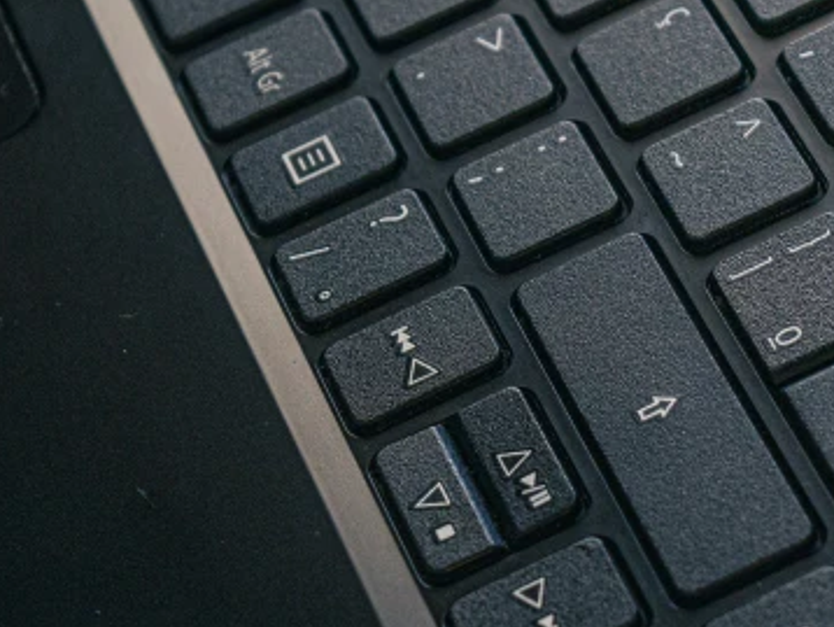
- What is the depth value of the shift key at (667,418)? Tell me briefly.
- It's 24.7 centimetres away.
